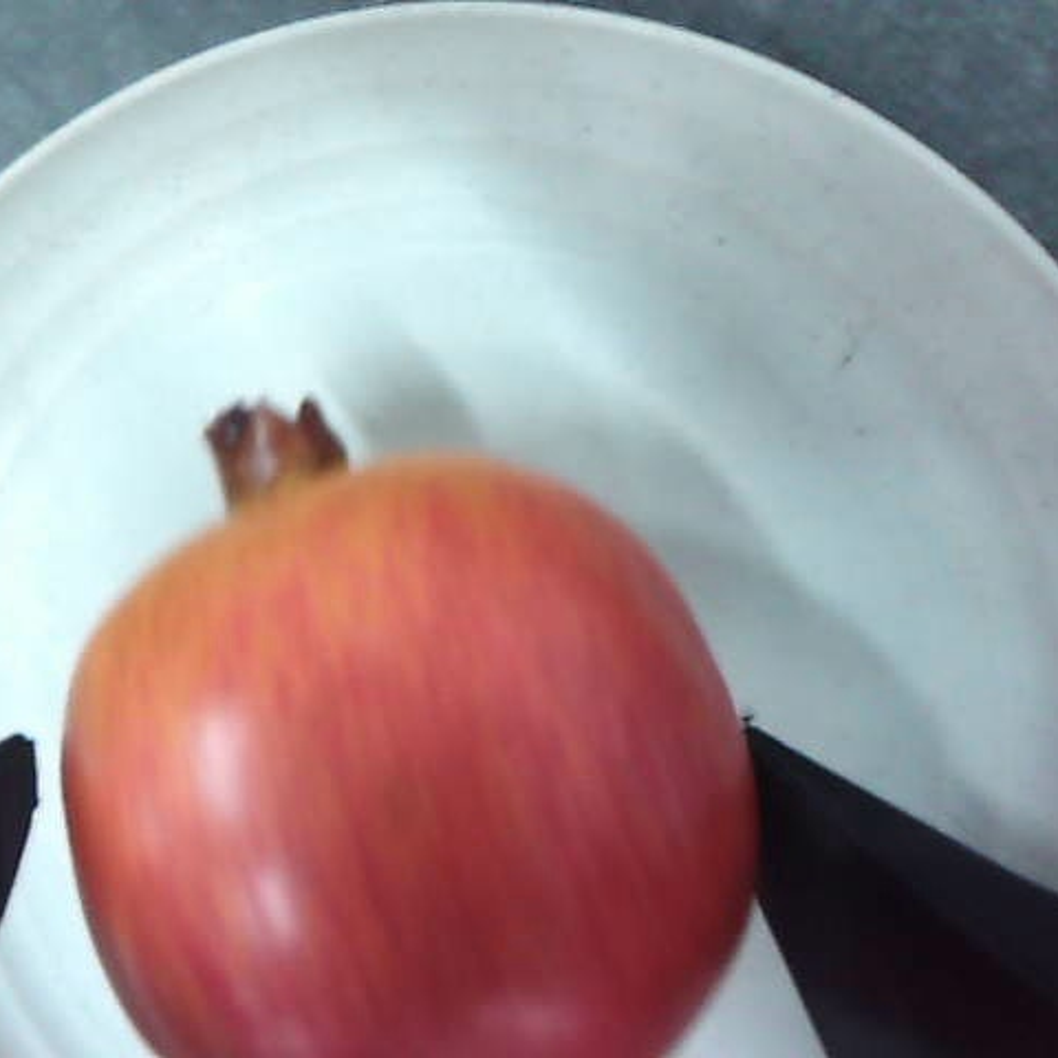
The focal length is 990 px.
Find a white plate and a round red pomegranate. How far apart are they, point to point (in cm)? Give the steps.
White plate: at (609, 252), depth ~ 15.4 cm
Round red pomegranate: at (406, 781), depth ~ 8.4 cm
Offset across the image ~ 7.2 cm
Depth offset = 15.4 - 8.4 = 7.0 cm
Straight-line distance = sqrt(offset across the image**2 + depth offset**2) = sqrt(7.2**2 + 7.0**2) = 10.0 cm
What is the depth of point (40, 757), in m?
0.17
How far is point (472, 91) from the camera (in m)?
0.14
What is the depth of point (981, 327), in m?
0.14
